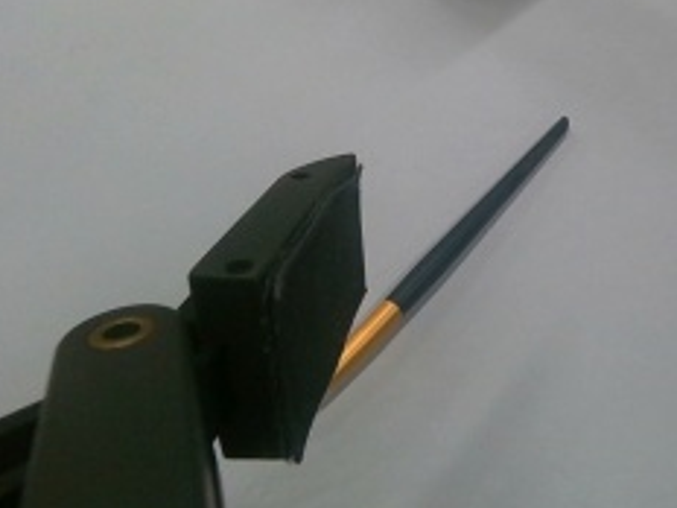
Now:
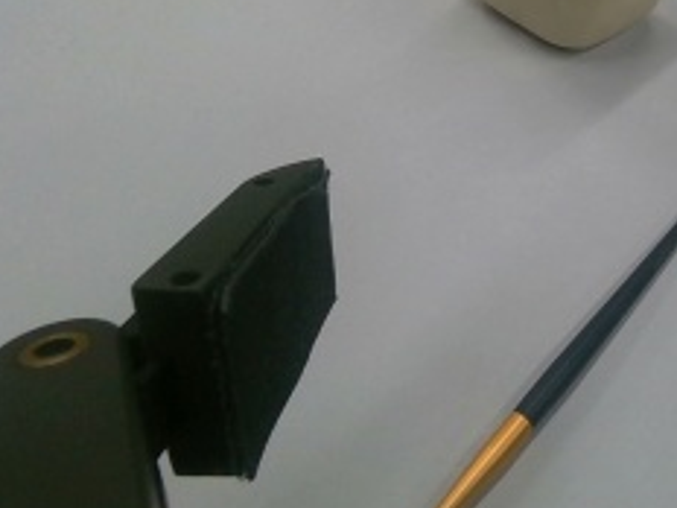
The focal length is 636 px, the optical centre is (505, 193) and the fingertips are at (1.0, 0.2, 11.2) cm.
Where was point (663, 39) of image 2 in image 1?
out of view
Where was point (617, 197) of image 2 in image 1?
[494, 111]
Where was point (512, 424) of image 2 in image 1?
[383, 310]
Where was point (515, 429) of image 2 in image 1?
[385, 314]
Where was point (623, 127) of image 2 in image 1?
[504, 48]
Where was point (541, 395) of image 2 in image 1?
[409, 287]
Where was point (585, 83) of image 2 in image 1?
[468, 9]
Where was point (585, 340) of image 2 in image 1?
[454, 236]
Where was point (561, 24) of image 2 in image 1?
out of view
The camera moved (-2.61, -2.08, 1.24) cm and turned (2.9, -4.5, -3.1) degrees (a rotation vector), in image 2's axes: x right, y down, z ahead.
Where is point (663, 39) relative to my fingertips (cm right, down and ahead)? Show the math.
Same point in image 1: out of view, so can't triangulate
Depth ≈ 32.7 cm
Right of the camera = (x - centre x) × depth / focal length = (663 - 505) × 32.7 / 636 = 8.1 cm
Down from the camera = (y - centre y) × depth / focal length = (39 - 193) × 32.7 / 636 = -7.9 cm
From the fingertips = (right, down, depth) - fingertips = (8.1, -7.9, 32.7) - (1.0, 0.2, 11.2) = (7.1, -8.1, 21.5) cm
Between the fingers? no
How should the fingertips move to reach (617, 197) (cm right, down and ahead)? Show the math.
Same point in image 1: (494, 111)
Lens distortion: small
Without the rotation = (494, 111) rotated by (-2.9, 4.5, 3.1) degrees = (547, 144)
Shift in x = 547 - 617 = -70 px
Pixels from centre = 547 - 505 = 42 px
Depth = (focal length × move right - pixels from centre × move ahead) / shift = (636 × (-2.61) - 42 × 1.24) / (-70) = (-1659.96 - 52.08) / (-70) = -1712.04 / (-70) = 24.5 cm
Right of the camera = (x - centre x) × depth / focal length = (617 - 505) × 24.5 / 636 = 4.3 cm
Down from the camera = (y - centre y) × depth / focal length = (197 - 193) × 24.5 / 636 = 0.2 cm
From the fingertips = (right, down, depth) - fingertips = (4.3, 0.2, 24.5) - (1.0, 0.2, 11.2) = (3.3, 0.0, 13.3) cm
Between the fingers? no
